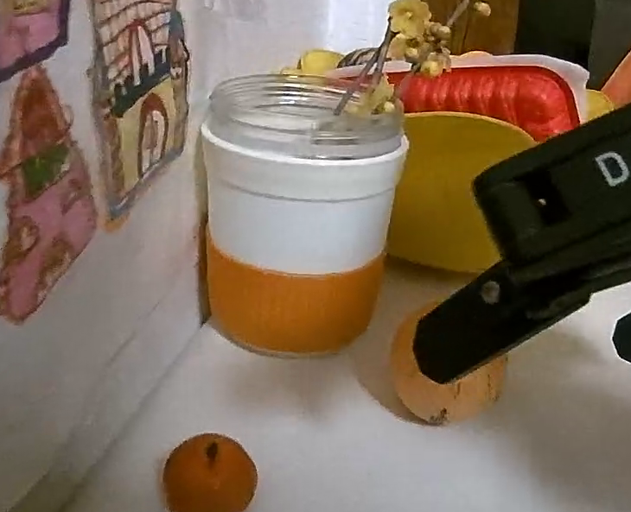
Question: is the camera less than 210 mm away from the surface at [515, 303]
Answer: yes

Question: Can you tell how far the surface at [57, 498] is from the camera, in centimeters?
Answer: ~17.7 cm

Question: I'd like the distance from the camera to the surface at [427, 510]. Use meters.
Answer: ~0.198 m

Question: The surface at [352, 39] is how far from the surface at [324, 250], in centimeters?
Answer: ~29.4 cm

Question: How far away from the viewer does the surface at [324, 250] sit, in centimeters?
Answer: ~24.9 cm

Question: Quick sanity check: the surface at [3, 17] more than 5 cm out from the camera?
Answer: yes

